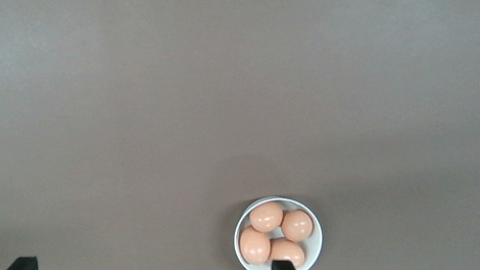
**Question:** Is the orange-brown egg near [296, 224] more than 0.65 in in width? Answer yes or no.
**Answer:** yes

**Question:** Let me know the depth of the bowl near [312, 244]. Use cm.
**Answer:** 54.1 cm

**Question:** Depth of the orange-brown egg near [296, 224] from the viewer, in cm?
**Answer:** 52.8 cm

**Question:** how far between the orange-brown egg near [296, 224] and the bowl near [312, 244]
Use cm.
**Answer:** 4.2 cm

